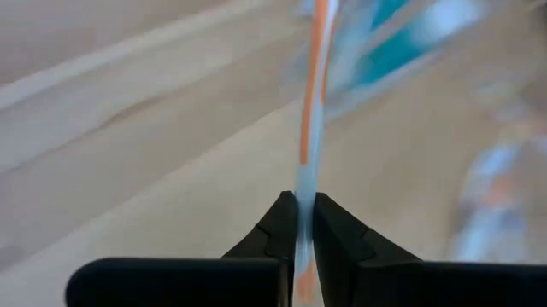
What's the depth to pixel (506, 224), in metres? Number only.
0.301
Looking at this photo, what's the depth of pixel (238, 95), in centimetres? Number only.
21.2
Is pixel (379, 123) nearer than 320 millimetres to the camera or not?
yep
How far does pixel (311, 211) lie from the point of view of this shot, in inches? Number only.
3.6
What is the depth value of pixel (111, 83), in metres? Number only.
0.182
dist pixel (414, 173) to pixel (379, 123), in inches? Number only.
2.4
